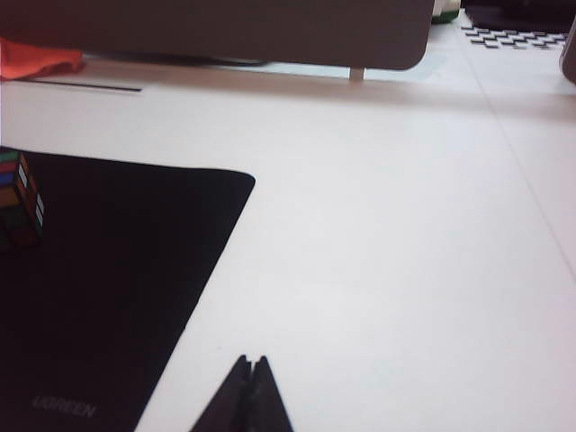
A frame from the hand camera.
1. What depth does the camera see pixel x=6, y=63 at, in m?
0.669 metres.
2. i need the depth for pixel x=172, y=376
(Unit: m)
0.244 metres.
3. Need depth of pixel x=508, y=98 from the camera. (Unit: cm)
62.1 centimetres.
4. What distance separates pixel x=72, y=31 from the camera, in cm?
72.4 centimetres.
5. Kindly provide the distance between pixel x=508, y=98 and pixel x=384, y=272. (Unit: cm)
45.3 centimetres.
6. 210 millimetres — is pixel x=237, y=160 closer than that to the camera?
No.
